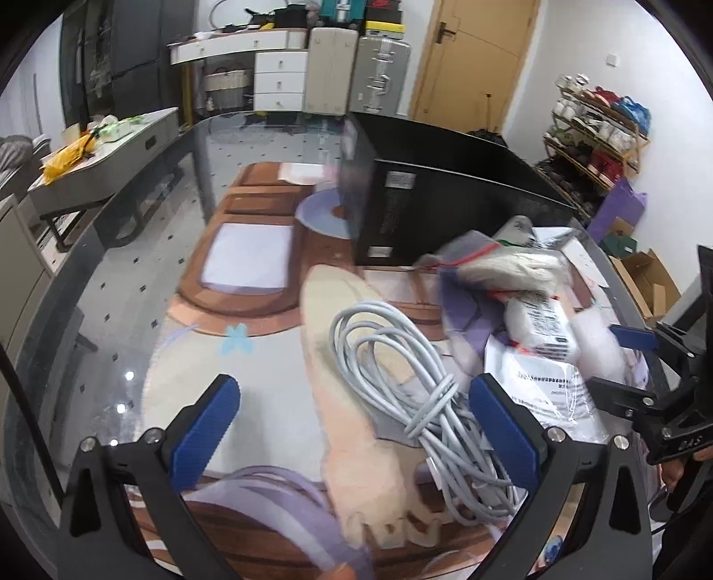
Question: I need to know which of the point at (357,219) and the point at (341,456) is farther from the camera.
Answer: point at (357,219)

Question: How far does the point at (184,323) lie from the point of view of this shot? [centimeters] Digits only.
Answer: 13.2

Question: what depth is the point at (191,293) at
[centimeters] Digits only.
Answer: 14.6

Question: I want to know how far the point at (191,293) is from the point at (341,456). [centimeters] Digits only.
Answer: 12.5

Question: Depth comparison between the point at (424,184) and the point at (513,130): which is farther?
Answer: point at (513,130)

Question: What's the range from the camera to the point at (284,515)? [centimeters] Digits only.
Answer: 8.3

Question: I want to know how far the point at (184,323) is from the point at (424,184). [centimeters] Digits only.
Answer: 15.4

